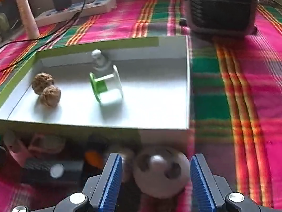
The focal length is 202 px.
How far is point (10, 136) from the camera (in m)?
0.18
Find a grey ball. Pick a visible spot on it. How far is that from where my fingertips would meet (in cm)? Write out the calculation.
Where the fingertips would meet: at (156, 164), depth ≈ 12.9 cm
Grey ball: at (161, 176), depth ≈ 14.1 cm
Forward = object depth - fingertip depth = 14.1 - 12.9 = 1.2 cm
Right of the fingertips ≈ 0.4 cm
Down from the fingertips ≈ 1.2 cm
Total distance = √(forward² + right² + down²) = √(1.2² + 0.4² + 1.2²) = 1.7 cm
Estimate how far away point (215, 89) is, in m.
0.22
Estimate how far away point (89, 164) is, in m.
0.15
